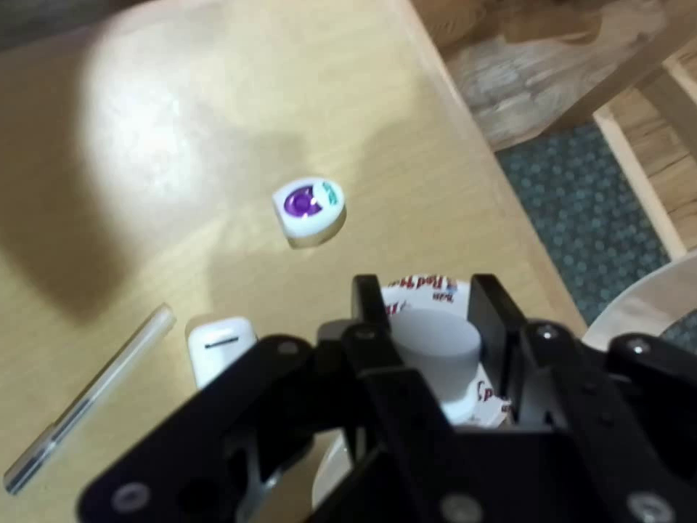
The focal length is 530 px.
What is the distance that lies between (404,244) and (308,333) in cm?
9.6

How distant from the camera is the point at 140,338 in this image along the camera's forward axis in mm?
349

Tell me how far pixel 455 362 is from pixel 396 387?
5.7cm

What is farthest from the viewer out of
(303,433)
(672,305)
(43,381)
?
(43,381)

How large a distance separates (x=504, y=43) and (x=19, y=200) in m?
1.176

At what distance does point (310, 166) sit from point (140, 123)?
0.413 ft

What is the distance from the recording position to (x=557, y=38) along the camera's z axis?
128.4cm

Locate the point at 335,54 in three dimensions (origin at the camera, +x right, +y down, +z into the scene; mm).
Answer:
(-10, -158, 407)

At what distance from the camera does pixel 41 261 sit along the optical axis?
13.95 inches

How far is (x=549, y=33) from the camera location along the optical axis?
1285 mm

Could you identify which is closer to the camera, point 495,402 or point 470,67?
point 495,402

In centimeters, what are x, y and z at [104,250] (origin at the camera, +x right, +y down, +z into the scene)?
(-16.8, -0.7, 36.2)

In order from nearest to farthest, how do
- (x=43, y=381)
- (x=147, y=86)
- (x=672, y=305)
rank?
(x=672, y=305) < (x=43, y=381) < (x=147, y=86)

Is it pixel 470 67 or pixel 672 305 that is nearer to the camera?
pixel 672 305

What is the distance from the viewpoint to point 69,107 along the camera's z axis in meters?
0.376

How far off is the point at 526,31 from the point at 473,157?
1037 mm

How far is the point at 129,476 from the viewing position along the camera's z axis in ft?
0.270

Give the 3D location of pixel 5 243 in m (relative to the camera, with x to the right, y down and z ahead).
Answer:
(-0.232, -0.012, 0.353)

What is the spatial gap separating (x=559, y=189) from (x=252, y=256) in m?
0.537

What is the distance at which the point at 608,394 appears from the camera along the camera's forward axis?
0.099 metres

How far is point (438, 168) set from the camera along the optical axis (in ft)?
1.330

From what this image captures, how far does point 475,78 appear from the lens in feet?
4.044

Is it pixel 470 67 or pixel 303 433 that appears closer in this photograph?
pixel 303 433
